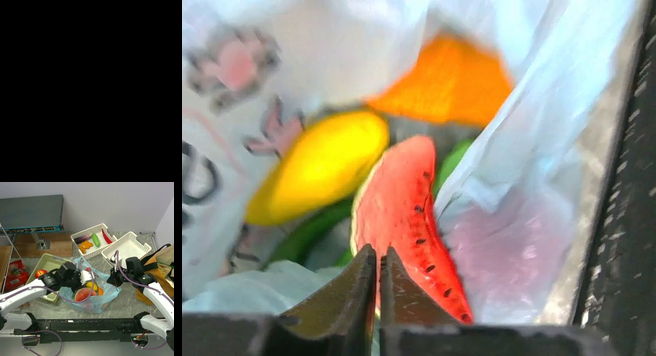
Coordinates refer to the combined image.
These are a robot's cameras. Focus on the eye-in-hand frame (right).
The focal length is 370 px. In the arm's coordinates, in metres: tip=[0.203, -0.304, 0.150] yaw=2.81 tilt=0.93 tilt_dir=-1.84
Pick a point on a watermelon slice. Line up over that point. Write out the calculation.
Watermelon slice: pixel (401, 208)
Going straight down, the gripper lands at: (402, 239)
Error right in the picture ≈ 0.004 m
Error up in the picture ≈ 0.022 m
Picture right, in the arm's axes = (cos(yaw), sin(yaw)) = (cos(2.81), sin(2.81)) = (-0.946, 0.326)
Picture up, in the arm's axes = (-sin(yaw), cos(yaw)) = (-0.326, -0.946)
Move = error right × picture right + error up × picture up = 0.004 × (-0.946, 0.326) + 0.022 × (-0.326, -0.946) = (-0.011, -0.020) m
New position = tip + move = (0.203, -0.304) + (-0.011, -0.020) = (0.192, -0.324) m
Distance to move = √((-0.011)² + (-0.020)²) = 0.023 m
Lined up before moving (within 0.02 m)? 0.023 ≥ 0.02, so no
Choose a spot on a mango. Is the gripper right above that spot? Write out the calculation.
Mango: pixel (318, 165)
Going straight down, the gripper lands at: (402, 239)
Error right in the picture ≈ -0.052 m
Error up in the picture ≈ 0.051 m
Picture right, in the arm's axes = (cos(yaw), sin(yaw)) = (cos(2.81), sin(2.81)) = (-0.946, 0.326)
Picture up, in the arm's axes = (-sin(yaw), cos(yaw)) = (-0.326, -0.946)
Move = error right × picture right + error up × picture up = -0.052 × (-0.946, 0.326) + 0.051 × (-0.326, -0.946) = (0.033, -0.065) m
New position = tip + move = (0.203, -0.304) + (0.033, -0.065) = (0.236, -0.369) m
Distance to move = √(0.033² + (-0.065)²) = 0.073 m
Lined up (within 0.02 m)? 0.073 ≥ 0.02, so no
